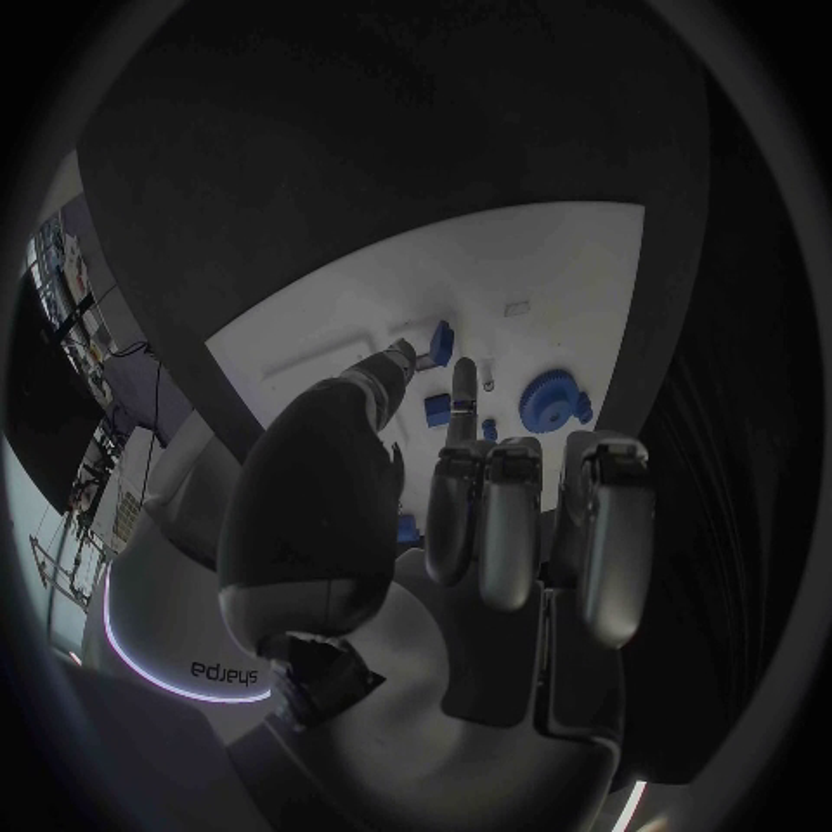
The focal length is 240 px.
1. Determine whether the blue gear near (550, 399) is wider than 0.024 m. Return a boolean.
True
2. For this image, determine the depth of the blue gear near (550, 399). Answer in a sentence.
It's 0.191 m away.
